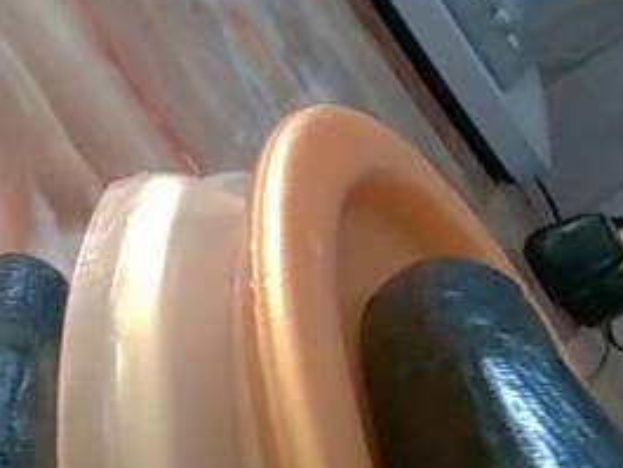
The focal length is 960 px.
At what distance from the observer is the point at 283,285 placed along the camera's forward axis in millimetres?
78

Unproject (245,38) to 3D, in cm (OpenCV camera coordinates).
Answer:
(-2.3, -6.4, 30.9)

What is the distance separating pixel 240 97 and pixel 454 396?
208mm

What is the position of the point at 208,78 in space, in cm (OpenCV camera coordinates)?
(-2.9, -4.2, 25.9)

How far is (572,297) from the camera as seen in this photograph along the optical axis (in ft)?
2.019

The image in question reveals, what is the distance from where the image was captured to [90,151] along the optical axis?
181 mm

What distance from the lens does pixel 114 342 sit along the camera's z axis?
0.075m

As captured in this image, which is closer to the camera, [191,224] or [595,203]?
[191,224]

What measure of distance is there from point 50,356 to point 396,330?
3.2 centimetres

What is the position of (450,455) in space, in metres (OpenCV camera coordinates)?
(0.010, 0.017, 0.075)

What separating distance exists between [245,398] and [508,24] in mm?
631

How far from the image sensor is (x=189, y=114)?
23.3 centimetres

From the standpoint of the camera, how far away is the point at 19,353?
0.261 feet

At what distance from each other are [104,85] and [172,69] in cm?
4.2

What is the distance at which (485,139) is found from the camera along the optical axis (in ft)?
2.067

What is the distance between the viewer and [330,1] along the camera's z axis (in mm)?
447

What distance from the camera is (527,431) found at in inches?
2.81

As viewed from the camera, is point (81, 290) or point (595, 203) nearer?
point (81, 290)

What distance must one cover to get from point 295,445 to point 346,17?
40.9 cm

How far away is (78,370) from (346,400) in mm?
22
